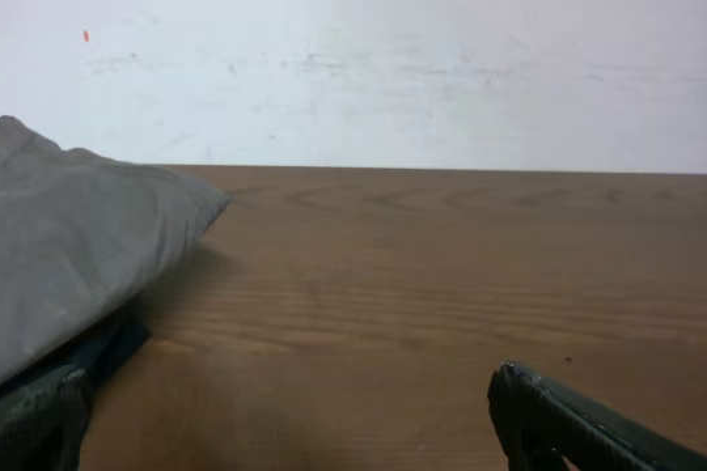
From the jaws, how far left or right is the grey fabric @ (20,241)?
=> Left by 15.5 centimeters.
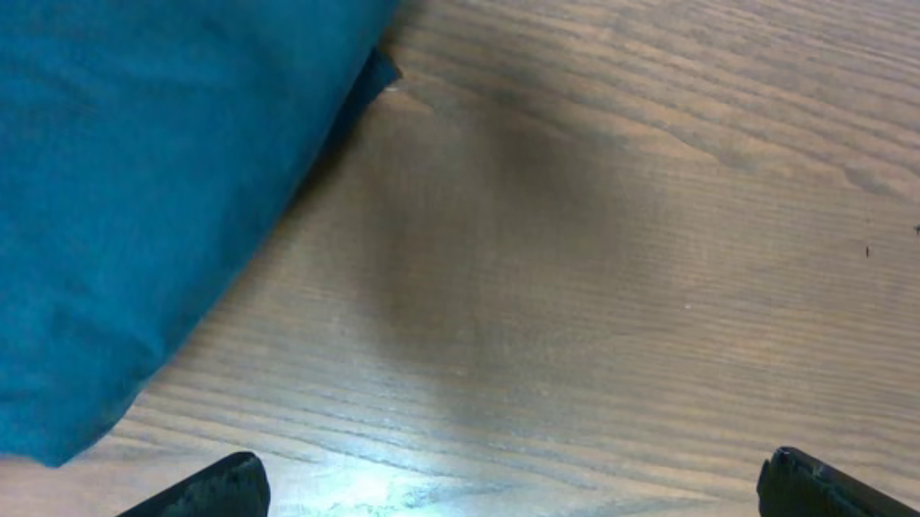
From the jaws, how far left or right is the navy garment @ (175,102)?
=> Left by 11.7 centimeters.
